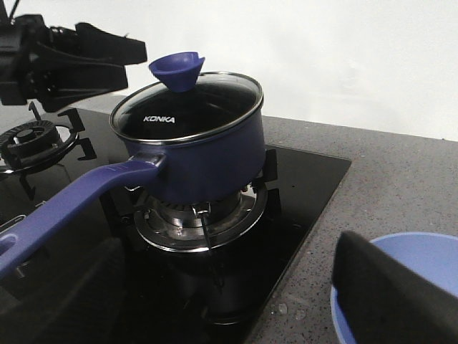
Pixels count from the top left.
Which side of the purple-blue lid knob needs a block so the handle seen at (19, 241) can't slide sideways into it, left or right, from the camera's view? left
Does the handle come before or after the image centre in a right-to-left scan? after
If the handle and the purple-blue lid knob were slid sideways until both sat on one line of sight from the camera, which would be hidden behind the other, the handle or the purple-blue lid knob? the purple-blue lid knob
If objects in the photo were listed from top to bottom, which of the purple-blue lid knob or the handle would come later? the handle
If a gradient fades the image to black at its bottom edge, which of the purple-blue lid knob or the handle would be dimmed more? the handle
